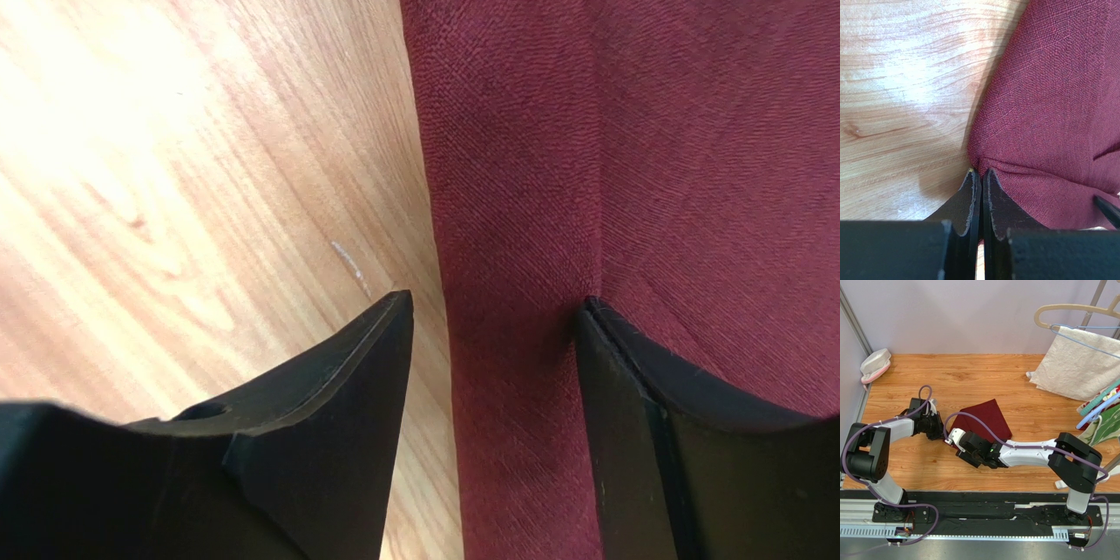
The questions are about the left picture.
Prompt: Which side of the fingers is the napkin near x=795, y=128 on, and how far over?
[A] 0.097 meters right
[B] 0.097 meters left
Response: A

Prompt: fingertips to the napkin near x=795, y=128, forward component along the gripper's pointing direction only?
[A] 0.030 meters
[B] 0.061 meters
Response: B

